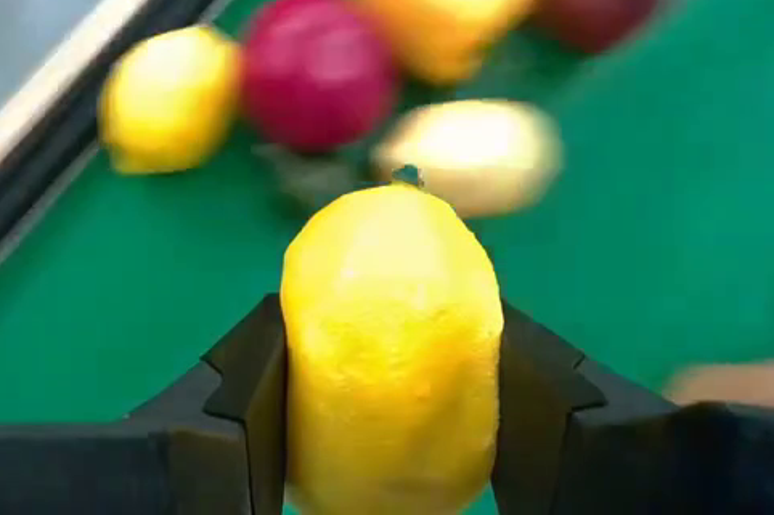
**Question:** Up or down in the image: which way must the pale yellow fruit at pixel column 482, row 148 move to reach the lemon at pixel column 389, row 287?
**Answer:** Down

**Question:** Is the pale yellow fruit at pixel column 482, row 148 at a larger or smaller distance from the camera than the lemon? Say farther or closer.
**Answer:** Farther

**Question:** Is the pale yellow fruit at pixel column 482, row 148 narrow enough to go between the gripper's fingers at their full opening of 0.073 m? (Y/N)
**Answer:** Y

